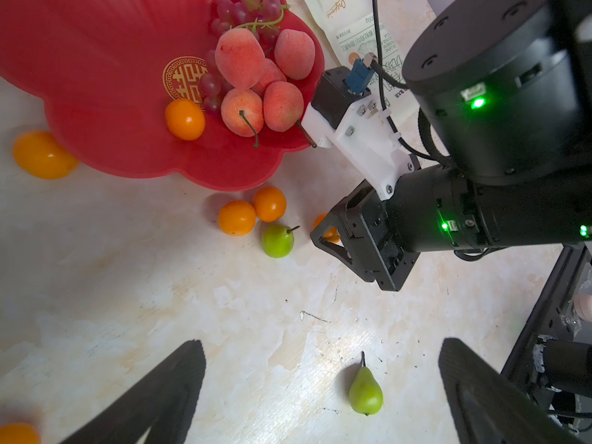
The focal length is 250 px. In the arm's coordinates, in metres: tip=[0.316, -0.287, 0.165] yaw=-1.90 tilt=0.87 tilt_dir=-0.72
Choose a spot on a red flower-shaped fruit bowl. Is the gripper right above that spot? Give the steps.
Red flower-shaped fruit bowl: at (108, 58)
Where the gripper would land: (248, 325)
Offset right in the image ≈ -0.143 m
Offset up in the image ≈ 0.214 m
Image right, in the arm's axes = (cos(yaw), sin(yaw)) = (cos(-1.90), sin(-1.90)) = (-0.323, -0.946)
Image up, in the arm's axes = (-sin(yaw), cos(yaw)) = (0.946, -0.323)
Move = offset right · image right + offset up · image up = -0.143 · (-0.323, -0.946) + 0.214 · (0.946, -0.323) = (0.249, 0.066) m
Goal = tip + move = (0.316, -0.287) + (0.249, 0.066) = (0.565, -0.221) m
Distance to move = √(0.249² + 0.066²) = 0.258 m
Lined up (within 0.02 m)? 0.258 ≥ 0.02, so no
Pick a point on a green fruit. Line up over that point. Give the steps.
Green fruit: at (364, 393)
Where the gripper would land: (248, 325)
Offset right in the image ≈ 0.107 m
Offset up in the image ≈ -0.059 m
Image right, in the arm's axes = (cos(yaw), sin(yaw)) = (cos(-1.90), sin(-1.90)) = (-0.323, -0.946)
Image up, in the arm's axes = (-sin(yaw), cos(yaw)) = (0.946, -0.323)
Move = offset right · image right + offset up · image up = 0.107 · (-0.323, -0.946) + (-0.059) · (0.946, -0.323) = (-0.090, -0.082) m
Goal = tip + move = (0.316, -0.287) + (-0.090, -0.082) = (0.226, -0.369) m
Distance to move = √((-0.090)² + (-0.082)²) = 0.122 m
Already lined up (within 0.02 m)? 0.122 ≥ 0.02, so no
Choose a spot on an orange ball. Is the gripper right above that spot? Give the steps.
Orange ball: at (238, 215)
Where the gripper would land: (248, 325)
Offset right in the image ≈ -0.021 m
Offset up in the image ≈ 0.087 m
Image right, in the arm's axes = (cos(yaw), sin(yaw)) = (cos(-1.90), sin(-1.90)) = (-0.323, -0.946)
Image up, in the arm's axes = (-sin(yaw), cos(yaw)) = (0.946, -0.323)
Move = offset right · image right + offset up · image up = -0.021 · (-0.323, -0.946) + 0.087 · (0.946, -0.323) = (0.089, -0.008) m
Goal = tip + move = (0.316, -0.287) + (0.089, -0.008) = (0.405, -0.295) m
Distance to move = √(0.089² + (-0.008)²) = 0.089 m
Lined up (within 0.02 m)? 0.089 ≥ 0.02, so no
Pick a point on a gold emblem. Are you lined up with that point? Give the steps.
Gold emblem: at (185, 69)
Where the gripper would land: (248, 325)
Offset right in the image ≈ -0.084 m
Offset up in the image ≈ 0.232 m
Image right, in the arm's axes = (cos(yaw), sin(yaw)) = (cos(-1.90), sin(-1.90)) = (-0.323, -0.946)
Image up, in the arm's axes = (-sin(yaw), cos(yaw)) = (0.946, -0.323)
Move = offset right · image right + offset up · image up = -0.084 · (-0.323, -0.946) + 0.232 · (0.946, -0.323) = (0.247, 0.005) m
Goal = tip + move = (0.316, -0.287) + (0.247, 0.005) = (0.563, -0.282) m
Distance to move = √(0.247² + 0.005²) = 0.247 m
Lined up (within 0.02 m)? 0.247 ≥ 0.02, so no
